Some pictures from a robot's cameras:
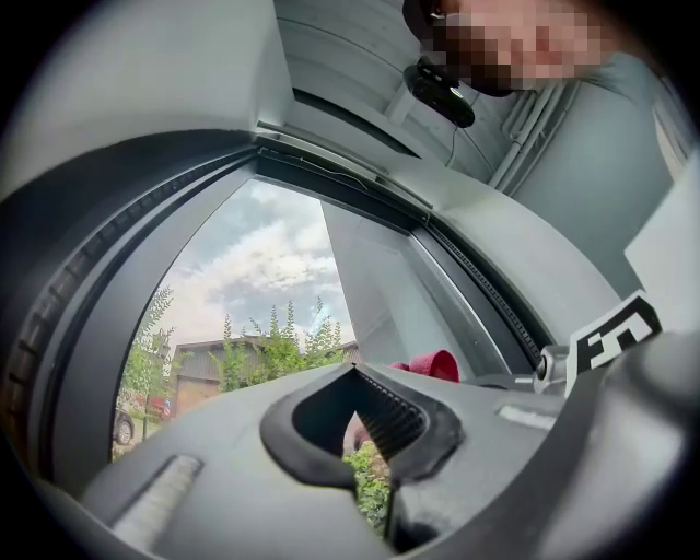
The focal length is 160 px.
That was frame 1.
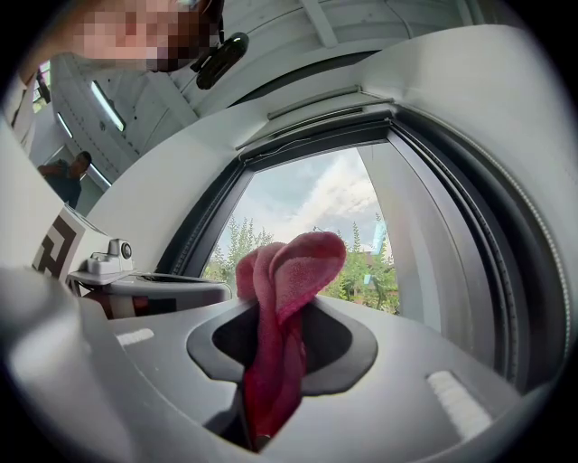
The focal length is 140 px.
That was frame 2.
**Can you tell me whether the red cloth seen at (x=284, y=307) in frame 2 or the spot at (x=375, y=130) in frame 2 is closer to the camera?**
red cloth seen at (x=284, y=307) in frame 2

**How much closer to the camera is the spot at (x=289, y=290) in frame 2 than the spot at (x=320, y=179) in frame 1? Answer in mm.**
368

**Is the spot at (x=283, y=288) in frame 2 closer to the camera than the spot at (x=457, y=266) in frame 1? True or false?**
True.

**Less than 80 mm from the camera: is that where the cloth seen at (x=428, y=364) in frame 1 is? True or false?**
False.

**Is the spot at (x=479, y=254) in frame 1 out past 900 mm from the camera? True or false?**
False.

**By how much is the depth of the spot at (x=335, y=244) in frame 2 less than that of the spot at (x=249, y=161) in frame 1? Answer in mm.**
221

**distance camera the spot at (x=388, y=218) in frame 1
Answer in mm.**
619

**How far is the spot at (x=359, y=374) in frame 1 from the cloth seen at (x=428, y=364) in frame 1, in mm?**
66

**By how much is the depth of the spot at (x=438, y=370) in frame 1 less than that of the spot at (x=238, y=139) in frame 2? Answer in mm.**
520

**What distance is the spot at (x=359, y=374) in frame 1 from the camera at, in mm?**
97

